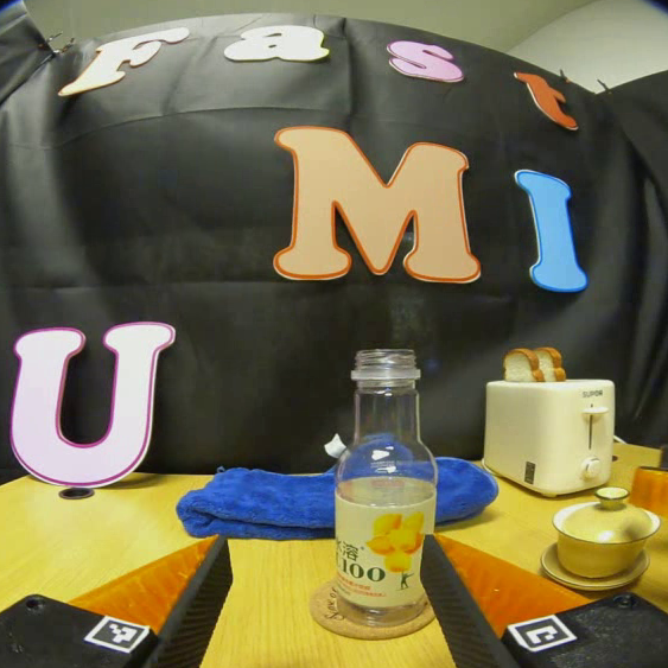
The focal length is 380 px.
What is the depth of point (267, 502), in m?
0.36
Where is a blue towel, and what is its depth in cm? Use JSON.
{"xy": [258, 503], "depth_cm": 35.8}
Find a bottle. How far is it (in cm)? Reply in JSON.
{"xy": [389, 471], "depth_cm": 18.5}
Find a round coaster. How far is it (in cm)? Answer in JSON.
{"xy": [325, 598], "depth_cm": 22.1}
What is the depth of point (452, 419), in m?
0.61
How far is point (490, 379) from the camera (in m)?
0.62
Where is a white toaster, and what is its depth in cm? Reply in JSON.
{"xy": [547, 447], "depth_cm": 39.4}
